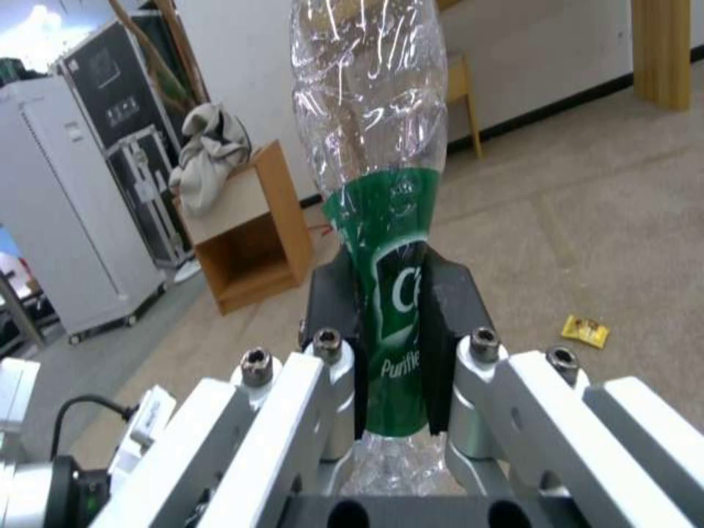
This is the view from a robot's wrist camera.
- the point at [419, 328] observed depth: 11.1 centimetres
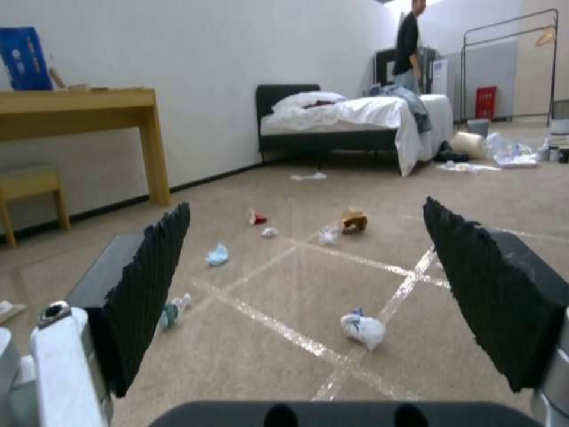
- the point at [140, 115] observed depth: 267.8 centimetres
